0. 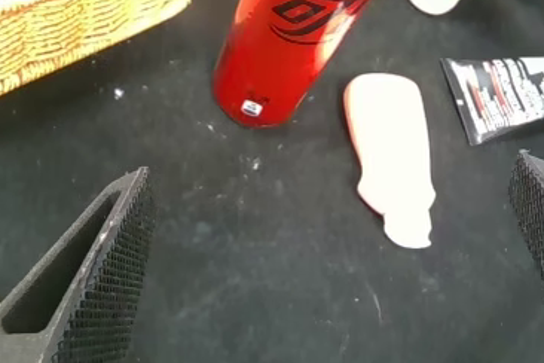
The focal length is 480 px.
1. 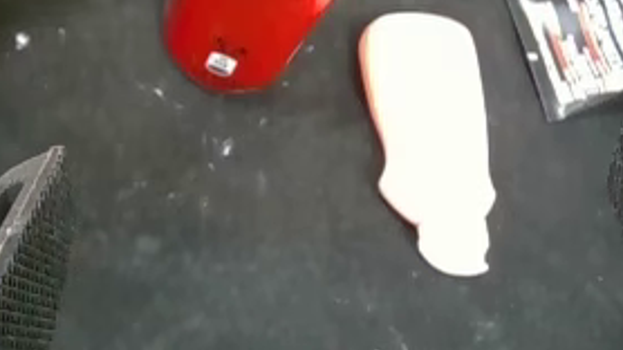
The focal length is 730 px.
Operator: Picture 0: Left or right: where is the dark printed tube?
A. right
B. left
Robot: A.
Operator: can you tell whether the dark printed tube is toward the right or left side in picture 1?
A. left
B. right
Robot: B.
